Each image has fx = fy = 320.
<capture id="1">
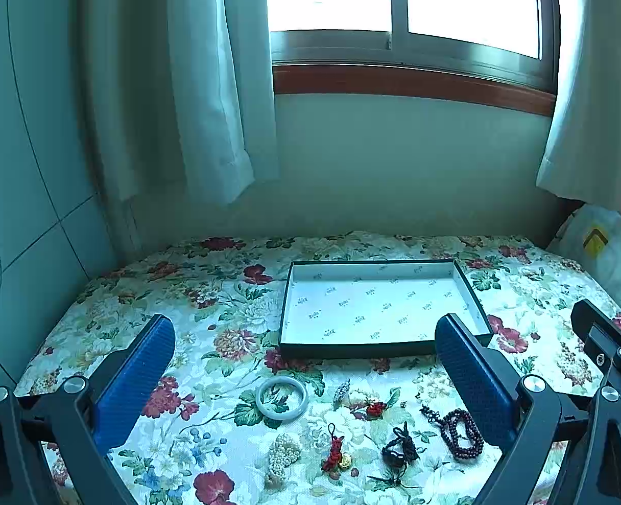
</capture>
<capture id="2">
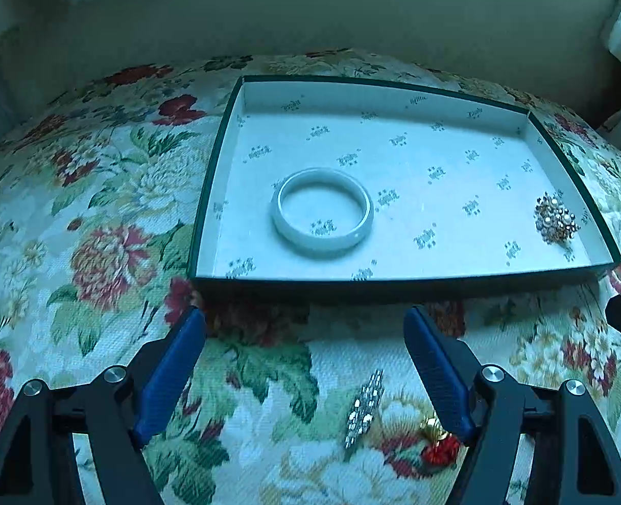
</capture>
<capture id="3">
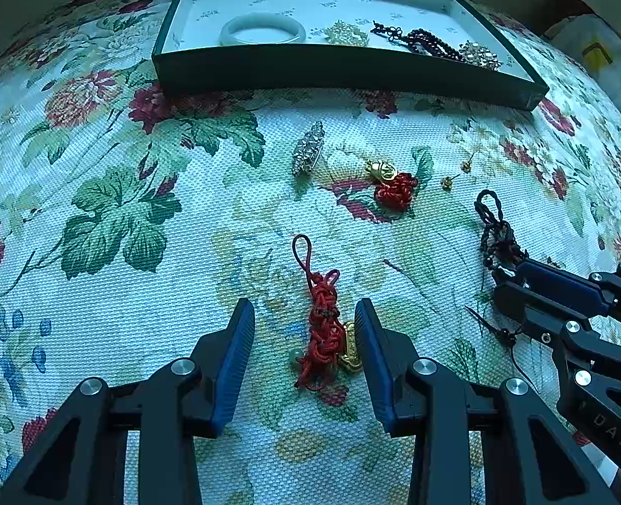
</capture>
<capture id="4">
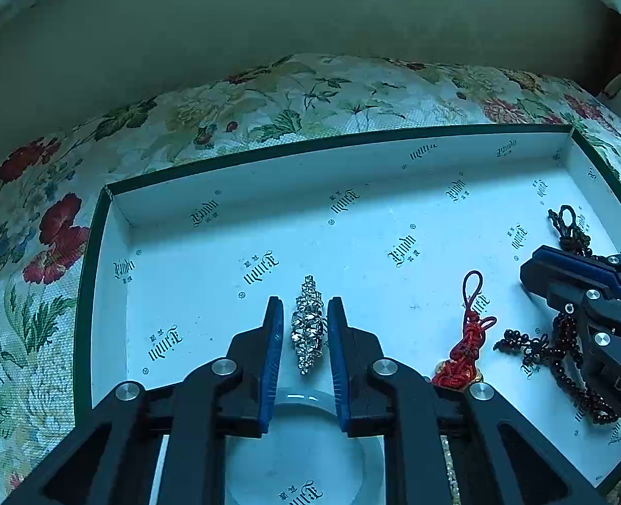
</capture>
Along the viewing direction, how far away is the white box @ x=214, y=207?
About 16.3 centimeters.
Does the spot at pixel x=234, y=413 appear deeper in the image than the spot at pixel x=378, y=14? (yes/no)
No.
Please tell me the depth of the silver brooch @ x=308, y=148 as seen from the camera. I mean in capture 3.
About 15.9 centimeters.
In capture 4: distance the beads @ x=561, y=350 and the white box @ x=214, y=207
About 19.8 centimeters.
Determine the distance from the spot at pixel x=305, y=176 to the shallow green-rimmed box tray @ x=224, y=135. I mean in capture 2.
About 6.9 centimeters.
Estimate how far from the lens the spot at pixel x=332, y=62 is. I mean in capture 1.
About 68.9 centimeters.
